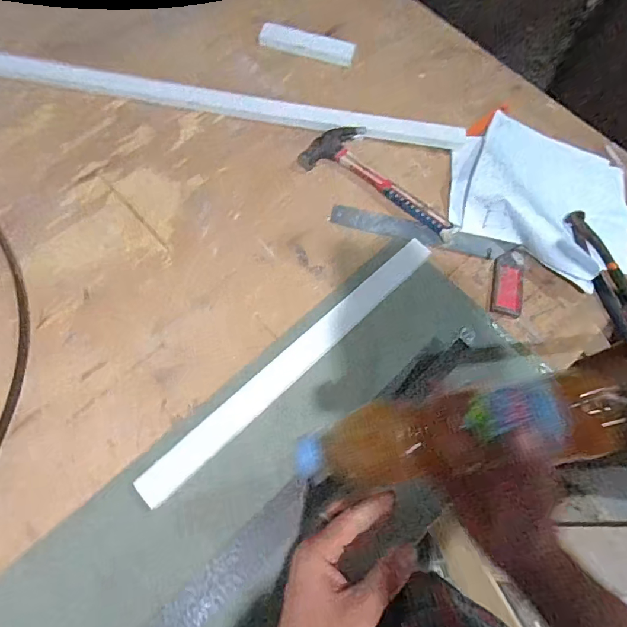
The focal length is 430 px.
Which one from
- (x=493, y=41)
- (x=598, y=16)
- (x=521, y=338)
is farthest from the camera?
(x=493, y=41)

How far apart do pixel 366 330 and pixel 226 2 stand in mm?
688

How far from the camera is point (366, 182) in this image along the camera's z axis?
0.689m

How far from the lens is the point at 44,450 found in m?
0.534

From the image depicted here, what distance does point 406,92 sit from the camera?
29.96 inches

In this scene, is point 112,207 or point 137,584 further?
point 112,207

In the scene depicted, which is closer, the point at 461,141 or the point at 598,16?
the point at 461,141

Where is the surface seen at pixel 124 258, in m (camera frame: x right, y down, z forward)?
(-0.280, -0.081, 0.634)

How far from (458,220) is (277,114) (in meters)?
0.352

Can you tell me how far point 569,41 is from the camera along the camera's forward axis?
1670 millimetres

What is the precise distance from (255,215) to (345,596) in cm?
52.2

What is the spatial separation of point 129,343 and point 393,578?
0.443 m

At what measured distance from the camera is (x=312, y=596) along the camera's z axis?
1.046 ft

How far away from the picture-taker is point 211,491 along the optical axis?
513mm

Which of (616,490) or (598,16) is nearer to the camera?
(616,490)

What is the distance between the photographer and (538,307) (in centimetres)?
63.1

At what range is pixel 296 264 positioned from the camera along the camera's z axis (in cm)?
64.4

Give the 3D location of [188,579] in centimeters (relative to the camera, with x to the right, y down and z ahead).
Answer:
(-14.0, 30.0, 48.3)

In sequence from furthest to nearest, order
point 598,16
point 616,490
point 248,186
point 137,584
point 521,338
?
point 598,16
point 616,490
point 248,186
point 521,338
point 137,584

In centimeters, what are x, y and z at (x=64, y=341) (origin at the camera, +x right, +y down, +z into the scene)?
(-33.9, 3.8, 58.4)

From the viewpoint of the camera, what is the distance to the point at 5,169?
0.680 meters

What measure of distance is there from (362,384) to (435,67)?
0.600m

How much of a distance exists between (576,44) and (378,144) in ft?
4.857
